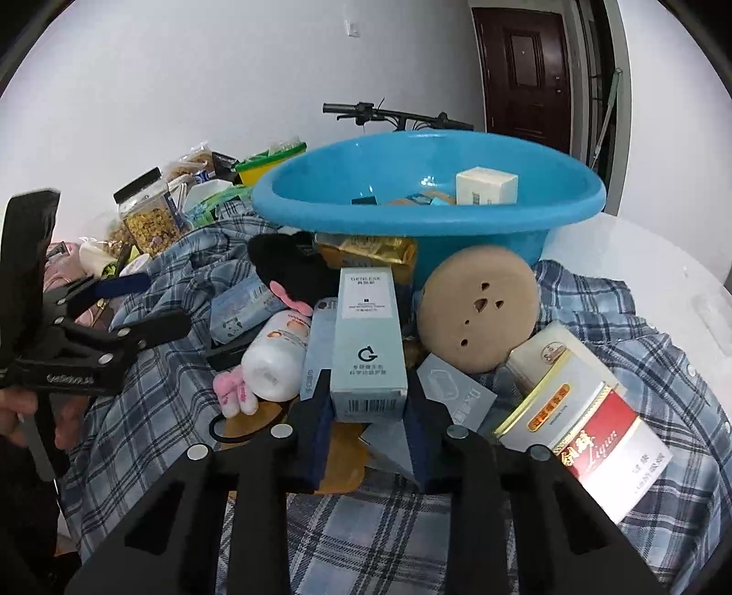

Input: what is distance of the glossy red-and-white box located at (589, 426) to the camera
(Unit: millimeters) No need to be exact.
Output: I'd estimate 86 mm.
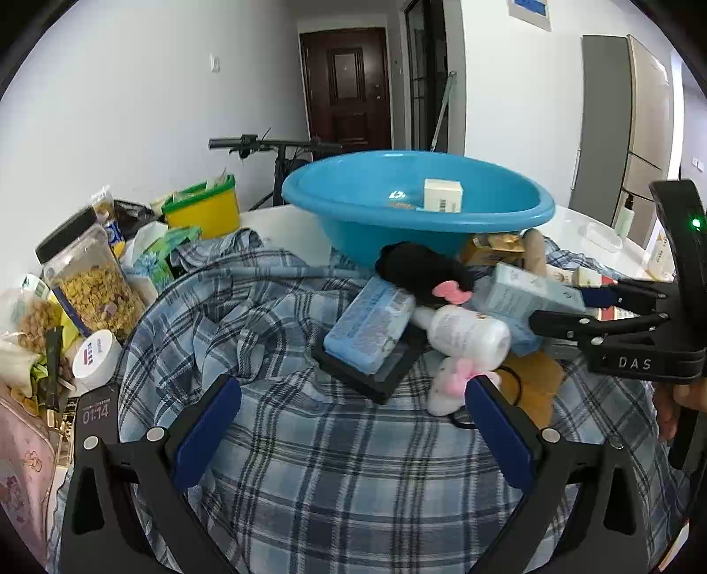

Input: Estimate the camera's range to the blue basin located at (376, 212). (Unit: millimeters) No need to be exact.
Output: Somewhere near 200 mm.
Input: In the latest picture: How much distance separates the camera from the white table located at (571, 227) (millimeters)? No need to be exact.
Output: 407 mm or so.
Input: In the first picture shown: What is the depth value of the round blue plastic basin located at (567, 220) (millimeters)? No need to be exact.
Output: Depth: 121 mm.
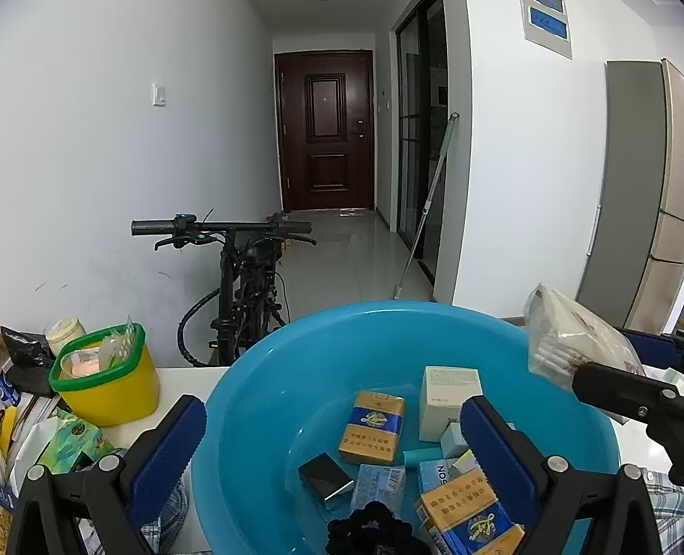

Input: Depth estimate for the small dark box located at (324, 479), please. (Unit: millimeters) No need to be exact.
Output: Close to 216 mm.
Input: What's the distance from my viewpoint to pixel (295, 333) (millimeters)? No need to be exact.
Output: I'd estimate 308 mm.
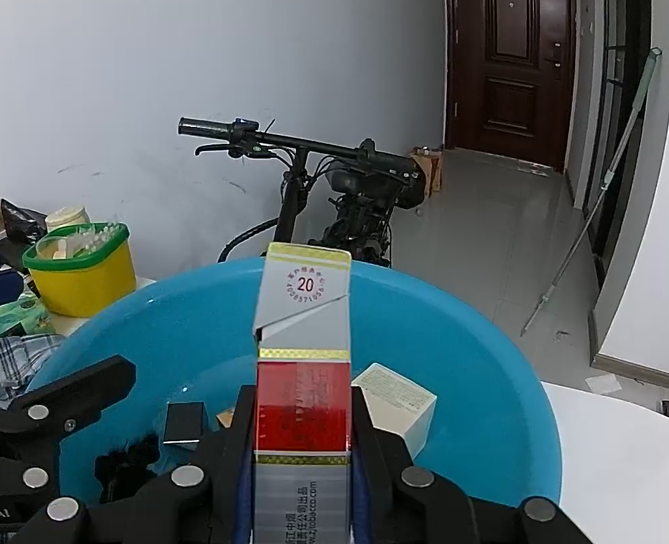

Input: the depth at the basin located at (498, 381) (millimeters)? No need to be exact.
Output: Depth: 254 mm.
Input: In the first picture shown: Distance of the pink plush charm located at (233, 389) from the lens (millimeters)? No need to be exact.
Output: It's about 156 mm away.
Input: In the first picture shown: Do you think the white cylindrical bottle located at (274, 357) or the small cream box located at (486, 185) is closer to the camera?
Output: The white cylindrical bottle is closest.
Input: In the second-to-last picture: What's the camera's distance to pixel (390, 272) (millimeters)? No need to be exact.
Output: 2390 mm from the camera.
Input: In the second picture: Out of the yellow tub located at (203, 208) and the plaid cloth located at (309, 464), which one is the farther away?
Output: The more distant is the yellow tub.
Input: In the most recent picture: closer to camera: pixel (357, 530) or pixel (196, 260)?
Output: Pixel (357, 530), by the look of it.
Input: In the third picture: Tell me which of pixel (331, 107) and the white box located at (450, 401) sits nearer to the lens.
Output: The white box located at (450, 401) is the nearer one.
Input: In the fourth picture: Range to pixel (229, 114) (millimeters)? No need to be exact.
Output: Estimated at 1102 mm.
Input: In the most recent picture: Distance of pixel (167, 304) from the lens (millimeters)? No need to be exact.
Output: Its depth is about 330 mm.
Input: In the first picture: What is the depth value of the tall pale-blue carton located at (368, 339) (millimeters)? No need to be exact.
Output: 111 mm or so.
